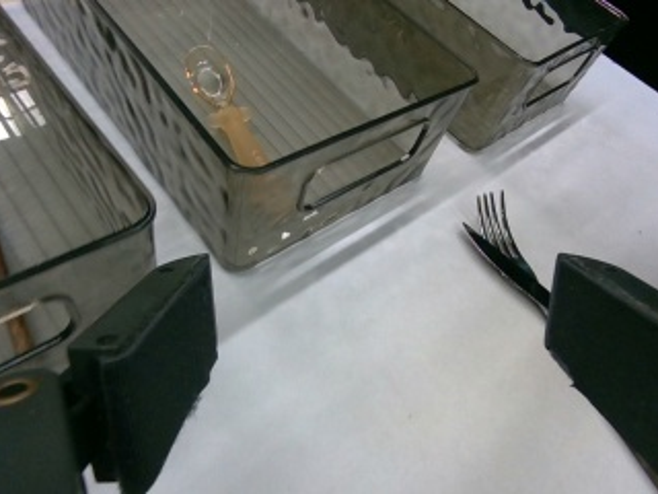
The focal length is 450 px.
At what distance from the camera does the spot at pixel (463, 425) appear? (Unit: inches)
8.1 inches
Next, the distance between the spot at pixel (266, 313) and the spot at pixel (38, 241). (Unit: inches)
4.3 inches
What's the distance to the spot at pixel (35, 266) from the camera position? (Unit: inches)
5.0 inches
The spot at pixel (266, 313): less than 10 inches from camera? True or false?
true
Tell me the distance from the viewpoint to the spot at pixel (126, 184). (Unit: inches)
6.1 inches
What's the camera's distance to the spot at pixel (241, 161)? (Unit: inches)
9.9 inches
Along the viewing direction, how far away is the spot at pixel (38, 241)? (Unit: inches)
8.2 inches
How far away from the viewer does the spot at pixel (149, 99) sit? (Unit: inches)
7.9 inches
